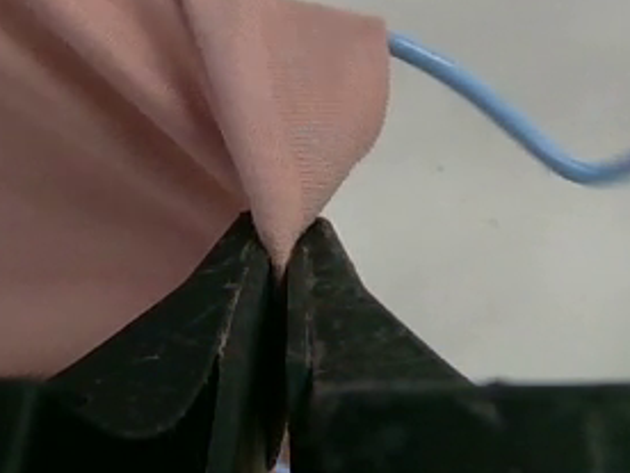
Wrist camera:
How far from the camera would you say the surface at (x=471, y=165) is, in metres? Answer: Roughly 0.534 m from the viewpoint.
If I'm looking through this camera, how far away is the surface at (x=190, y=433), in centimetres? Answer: I'd estimate 6.6 cm.
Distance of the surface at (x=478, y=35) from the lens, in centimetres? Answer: Estimated at 57.5 cm.
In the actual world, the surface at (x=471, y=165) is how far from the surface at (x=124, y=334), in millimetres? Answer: Best guess: 457 mm.
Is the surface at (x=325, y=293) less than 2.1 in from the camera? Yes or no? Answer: no
